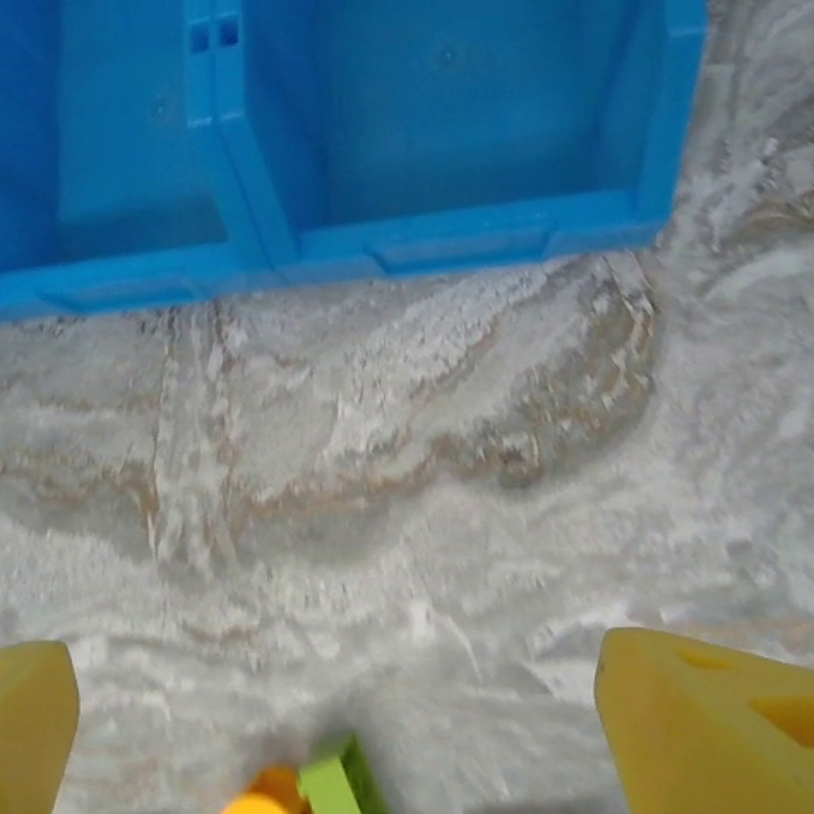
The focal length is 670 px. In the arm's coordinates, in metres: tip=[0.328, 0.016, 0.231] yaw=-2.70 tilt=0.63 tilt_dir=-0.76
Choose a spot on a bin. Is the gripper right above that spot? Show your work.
Bin: pixel (463, 240)
Spot straight below the gripper: (456, 555)
Error right in the image: about 0.013 m
Error up in the image: about 0.124 m
Image right, in the arm's axes = (cos(yaw), sin(yaw)) = (cos(-2.70), sin(-2.70)) = (-0.904, -0.427)
Image up, in the arm's axes = (-sin(yaw), cos(yaw)) = (0.427, -0.904)
Move = error right * image right + error up * image up = 0.013 * (-0.904, -0.427) + 0.124 * (0.427, -0.904) = (0.041, -0.118) m
Target = tip + move = (0.328, 0.016) + (0.041, -0.118) = (0.369, -0.102) m
Distance to move = sqrt(0.041^2 + (-0.118)^2) = 0.125 m
Lined up (within 0.02 m)? 0.125 >= 0.02, so no
